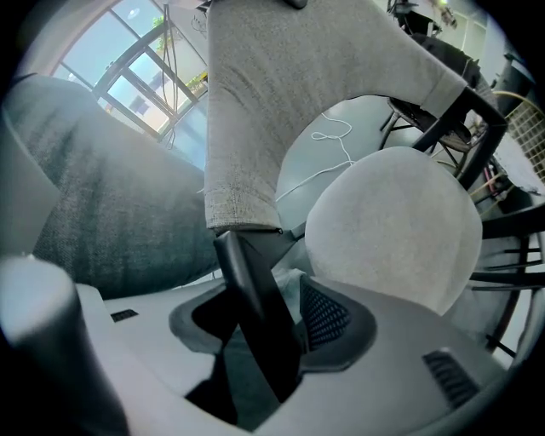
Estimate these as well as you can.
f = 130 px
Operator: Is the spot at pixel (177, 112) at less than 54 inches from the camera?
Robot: no
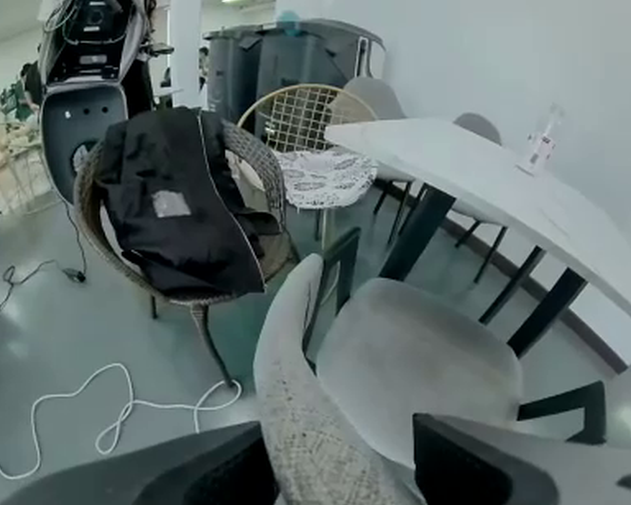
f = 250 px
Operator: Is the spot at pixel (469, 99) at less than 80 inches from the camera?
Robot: yes
